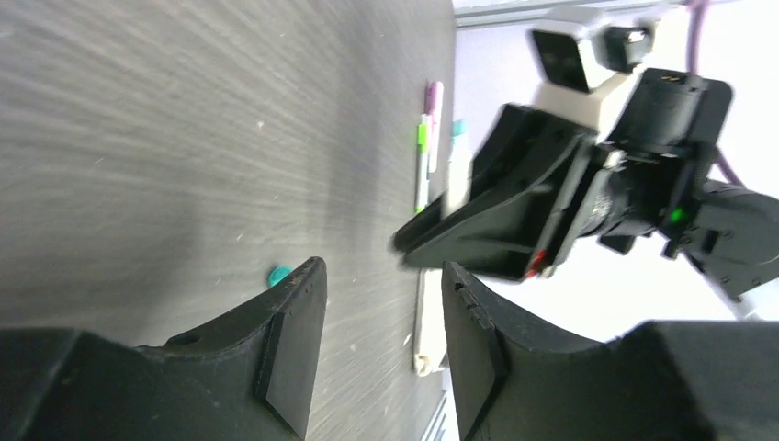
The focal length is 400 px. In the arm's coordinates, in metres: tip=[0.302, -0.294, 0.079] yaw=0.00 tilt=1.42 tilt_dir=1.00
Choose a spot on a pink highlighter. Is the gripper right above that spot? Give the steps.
Pink highlighter: at (436, 86)
Where the gripper would land: (232, 269)
Offset right in the image ~ 0.344 m
Offset up in the image ~ 0.232 m
Image right, in the arm's axes = (cos(yaw), sin(yaw)) = (cos(0.00), sin(0.00)) = (1.000, 0.000)
Image up, in the arm's axes = (-sin(yaw), cos(yaw)) = (0.000, 1.000)
Move = offset right * image right + offset up * image up = 0.344 * (1.000, 0.000) + 0.232 * (0.000, 1.000) = (0.344, 0.232) m
Target = tip + move = (0.302, -0.294) + (0.344, 0.232) = (0.646, -0.062) m
Length of the move = sqrt(0.344**2 + 0.232**2) = 0.415 m
Lined up (within 0.02 m)? 0.415 >= 0.02, so no
